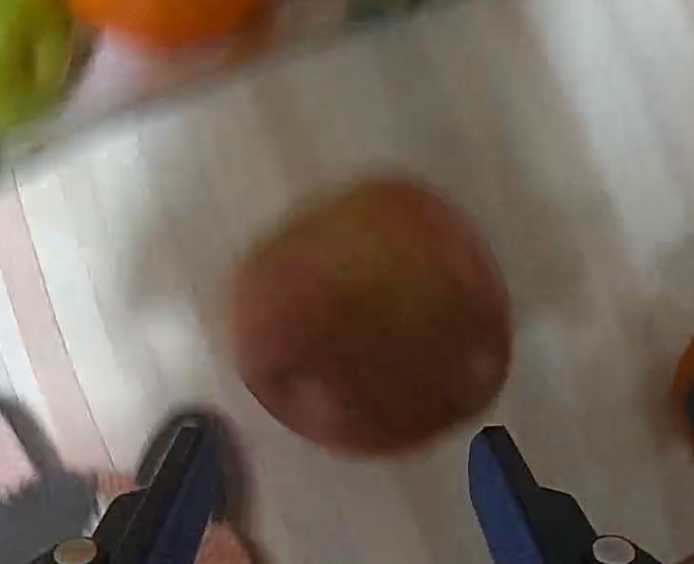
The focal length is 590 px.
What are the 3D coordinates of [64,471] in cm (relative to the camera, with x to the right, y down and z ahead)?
(-9.0, 6.1, 16.4)

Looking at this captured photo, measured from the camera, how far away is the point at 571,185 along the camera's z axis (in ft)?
0.58

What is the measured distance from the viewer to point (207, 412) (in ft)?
0.55

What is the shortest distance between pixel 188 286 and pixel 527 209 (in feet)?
0.35

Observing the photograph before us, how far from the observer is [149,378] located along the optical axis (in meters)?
0.17

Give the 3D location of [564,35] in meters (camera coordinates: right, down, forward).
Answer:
(0.075, -0.084, 0.177)

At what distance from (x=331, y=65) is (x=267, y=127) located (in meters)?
0.03

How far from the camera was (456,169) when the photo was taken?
6.84 inches

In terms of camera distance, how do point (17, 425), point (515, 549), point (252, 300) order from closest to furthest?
point (515, 549) → point (252, 300) → point (17, 425)

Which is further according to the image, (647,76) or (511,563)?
(647,76)

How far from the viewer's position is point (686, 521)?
0.580ft

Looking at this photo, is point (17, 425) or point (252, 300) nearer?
point (252, 300)

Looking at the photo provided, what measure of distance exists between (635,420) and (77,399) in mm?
182

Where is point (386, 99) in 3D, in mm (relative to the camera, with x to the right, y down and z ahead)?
(12, -56, 173)

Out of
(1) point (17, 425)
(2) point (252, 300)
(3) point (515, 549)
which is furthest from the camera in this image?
(1) point (17, 425)

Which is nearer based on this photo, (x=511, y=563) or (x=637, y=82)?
(x=511, y=563)

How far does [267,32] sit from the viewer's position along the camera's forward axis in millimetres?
163

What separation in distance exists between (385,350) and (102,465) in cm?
10.5

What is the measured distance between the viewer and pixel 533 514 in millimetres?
83

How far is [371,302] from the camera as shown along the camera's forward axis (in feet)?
0.40

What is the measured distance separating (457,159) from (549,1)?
0.231ft

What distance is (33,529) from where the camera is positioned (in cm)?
16.3

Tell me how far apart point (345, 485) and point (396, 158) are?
0.329ft
